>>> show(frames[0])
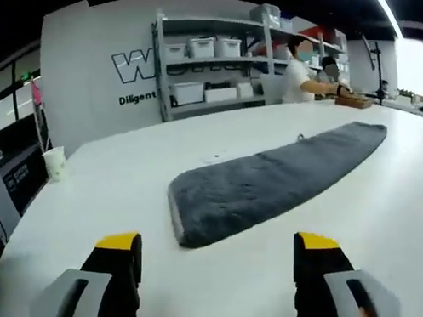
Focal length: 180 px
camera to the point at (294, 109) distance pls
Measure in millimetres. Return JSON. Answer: {"result_mm": 935}
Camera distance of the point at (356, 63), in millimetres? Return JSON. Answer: {"result_mm": 3755}
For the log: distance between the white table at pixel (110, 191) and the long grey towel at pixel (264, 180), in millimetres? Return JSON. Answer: {"result_mm": 282}
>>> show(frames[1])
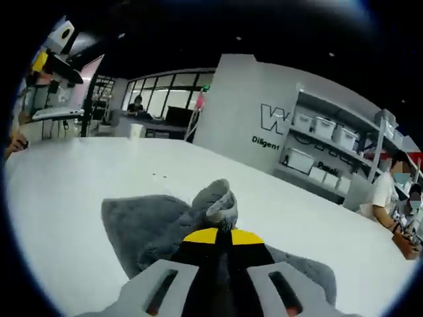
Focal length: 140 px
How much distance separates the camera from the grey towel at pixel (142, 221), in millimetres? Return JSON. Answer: {"result_mm": 175}
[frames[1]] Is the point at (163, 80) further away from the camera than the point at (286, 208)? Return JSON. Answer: {"result": true}
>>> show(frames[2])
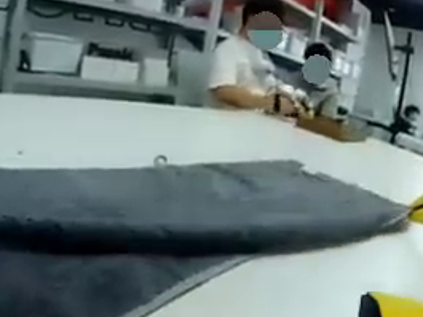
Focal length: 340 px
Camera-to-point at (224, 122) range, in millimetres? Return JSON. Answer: {"result_mm": 1166}
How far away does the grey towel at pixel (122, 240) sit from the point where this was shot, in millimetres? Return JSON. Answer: {"result_mm": 274}
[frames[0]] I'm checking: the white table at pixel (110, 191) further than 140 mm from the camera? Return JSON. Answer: {"result": true}
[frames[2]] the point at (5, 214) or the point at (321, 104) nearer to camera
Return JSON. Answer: {"result": "point at (5, 214)"}
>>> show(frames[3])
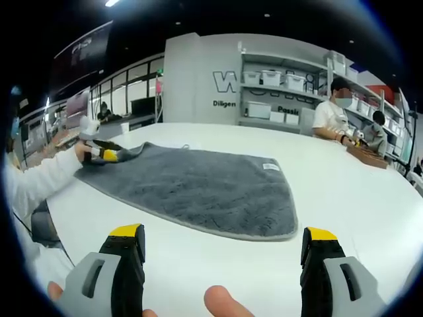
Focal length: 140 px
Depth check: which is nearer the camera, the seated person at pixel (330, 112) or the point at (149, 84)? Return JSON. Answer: {"result": "seated person at pixel (330, 112)"}
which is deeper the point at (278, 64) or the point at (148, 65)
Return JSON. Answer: {"result": "point at (148, 65)"}
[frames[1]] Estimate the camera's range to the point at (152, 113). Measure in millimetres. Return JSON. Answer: {"result_mm": 4347}
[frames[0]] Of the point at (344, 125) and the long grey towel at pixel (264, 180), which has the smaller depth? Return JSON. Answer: {"result": "long grey towel at pixel (264, 180)"}
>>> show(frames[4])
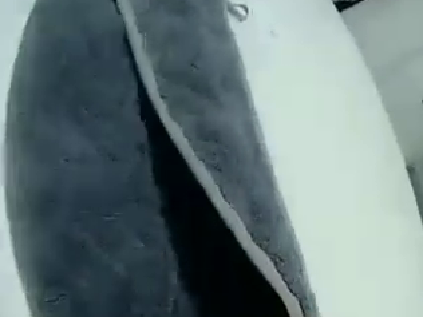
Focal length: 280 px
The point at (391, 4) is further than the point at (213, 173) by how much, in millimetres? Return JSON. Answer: {"result_mm": 1849}
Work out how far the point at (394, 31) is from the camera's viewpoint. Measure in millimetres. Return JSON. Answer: {"result_mm": 2039}
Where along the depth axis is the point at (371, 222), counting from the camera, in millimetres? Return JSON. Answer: {"result_mm": 324}
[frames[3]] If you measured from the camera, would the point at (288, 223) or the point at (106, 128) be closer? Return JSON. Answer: {"result": "point at (288, 223)"}
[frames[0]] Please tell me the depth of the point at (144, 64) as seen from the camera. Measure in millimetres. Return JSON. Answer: {"result_mm": 2144}
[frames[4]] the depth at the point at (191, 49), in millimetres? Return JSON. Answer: {"result_mm": 196}
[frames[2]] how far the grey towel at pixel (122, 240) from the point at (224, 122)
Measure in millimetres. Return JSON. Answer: {"result_mm": 922}
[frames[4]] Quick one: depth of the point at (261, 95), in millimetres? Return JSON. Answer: {"result_mm": 252}
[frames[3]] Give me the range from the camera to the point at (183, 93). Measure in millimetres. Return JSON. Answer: {"result_mm": 2626}
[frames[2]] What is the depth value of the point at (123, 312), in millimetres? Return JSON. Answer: {"result_mm": 207}
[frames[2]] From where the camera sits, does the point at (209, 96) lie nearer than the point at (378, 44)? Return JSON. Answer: {"result": true}
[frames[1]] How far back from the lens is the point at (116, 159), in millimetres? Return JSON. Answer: {"result_mm": 361}
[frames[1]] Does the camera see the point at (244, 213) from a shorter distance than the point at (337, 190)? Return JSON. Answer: {"result": true}
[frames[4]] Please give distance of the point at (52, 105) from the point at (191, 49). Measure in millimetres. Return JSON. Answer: {"result_mm": 111}
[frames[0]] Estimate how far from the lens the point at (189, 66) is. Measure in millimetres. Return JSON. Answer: {"result_mm": 2411}
